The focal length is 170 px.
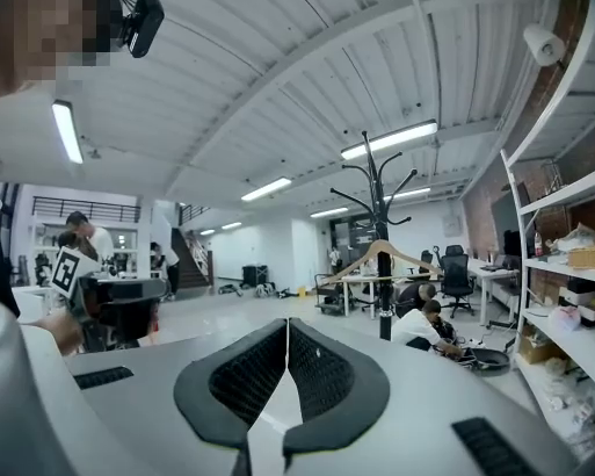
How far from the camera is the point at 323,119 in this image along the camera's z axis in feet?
6.401

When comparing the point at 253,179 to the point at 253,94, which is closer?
the point at 253,94

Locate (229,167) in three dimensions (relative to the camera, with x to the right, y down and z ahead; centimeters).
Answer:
(-124.9, -129.9, 293.7)

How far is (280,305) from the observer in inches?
160.01

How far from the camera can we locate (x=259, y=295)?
16.497ft

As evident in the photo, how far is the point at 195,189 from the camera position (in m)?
3.668

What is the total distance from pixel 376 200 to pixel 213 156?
2.728 metres

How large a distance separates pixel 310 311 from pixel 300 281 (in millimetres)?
1318

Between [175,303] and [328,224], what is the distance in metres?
4.931

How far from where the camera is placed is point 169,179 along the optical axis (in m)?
2.958

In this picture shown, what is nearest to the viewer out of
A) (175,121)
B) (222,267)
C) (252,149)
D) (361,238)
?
(175,121)

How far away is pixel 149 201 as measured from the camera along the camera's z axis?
297.2cm

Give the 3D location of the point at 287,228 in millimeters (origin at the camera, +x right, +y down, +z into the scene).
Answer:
(-286, -274, 4817)

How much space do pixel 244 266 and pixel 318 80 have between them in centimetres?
501.3

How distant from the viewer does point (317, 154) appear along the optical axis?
281.1cm

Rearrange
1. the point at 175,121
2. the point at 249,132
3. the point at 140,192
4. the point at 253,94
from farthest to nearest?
1. the point at 140,192
2. the point at 249,132
3. the point at 175,121
4. the point at 253,94

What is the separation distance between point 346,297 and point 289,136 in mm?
2892

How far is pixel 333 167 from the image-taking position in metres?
3.111

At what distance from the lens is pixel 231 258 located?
5.515 meters

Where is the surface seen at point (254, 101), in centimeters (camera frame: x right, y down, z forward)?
(-38.3, -127.7, 135.3)

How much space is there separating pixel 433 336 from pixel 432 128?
6.822 ft

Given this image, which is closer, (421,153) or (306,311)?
(421,153)

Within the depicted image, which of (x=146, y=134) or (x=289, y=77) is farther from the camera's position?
(x=146, y=134)
